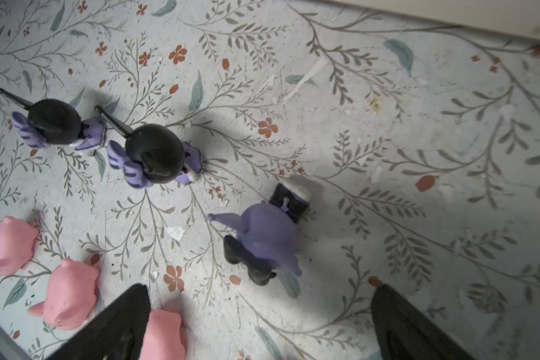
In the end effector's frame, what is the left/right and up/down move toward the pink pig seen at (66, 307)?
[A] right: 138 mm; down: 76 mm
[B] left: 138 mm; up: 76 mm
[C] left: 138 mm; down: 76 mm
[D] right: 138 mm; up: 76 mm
[C]
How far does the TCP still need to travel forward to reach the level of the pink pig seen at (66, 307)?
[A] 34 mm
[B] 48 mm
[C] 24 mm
[B]
